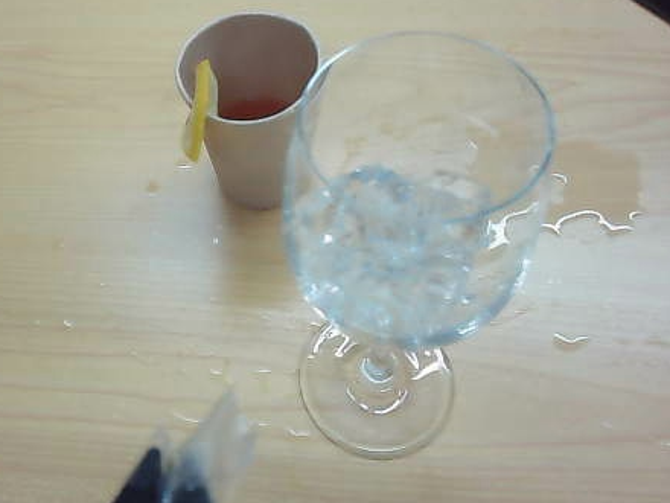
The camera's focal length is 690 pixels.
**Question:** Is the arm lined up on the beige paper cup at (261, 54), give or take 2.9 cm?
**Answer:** No

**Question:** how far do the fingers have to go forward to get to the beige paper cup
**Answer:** 30.5 cm

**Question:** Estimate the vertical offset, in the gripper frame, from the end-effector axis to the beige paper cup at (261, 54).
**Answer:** 3.4 cm down

